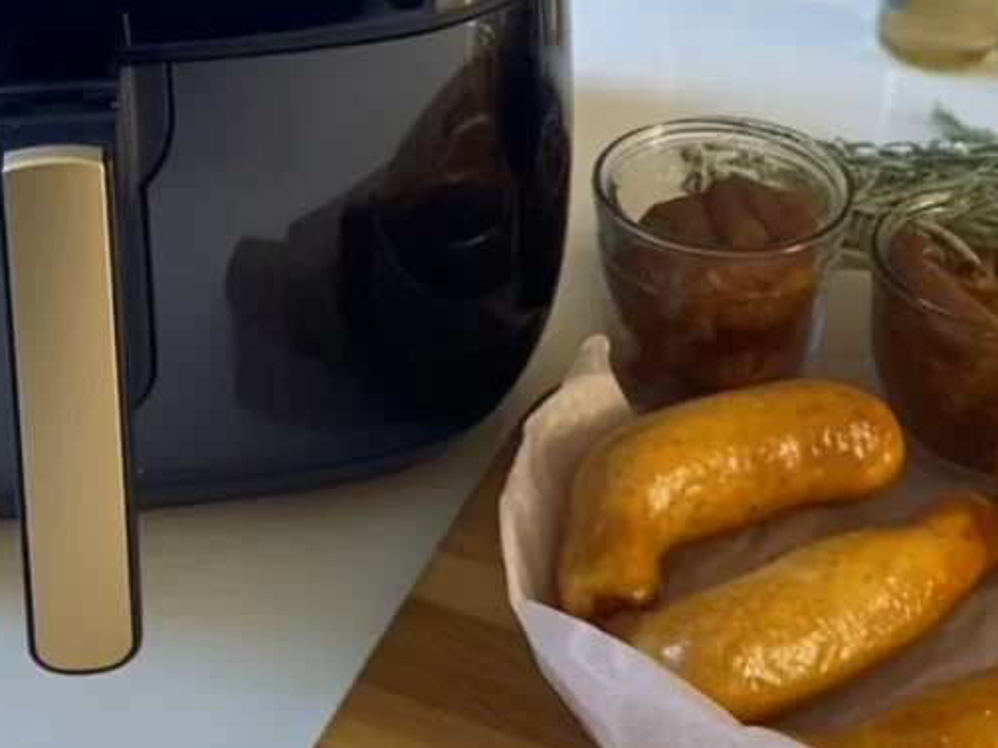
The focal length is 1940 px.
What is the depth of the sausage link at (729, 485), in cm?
59.5
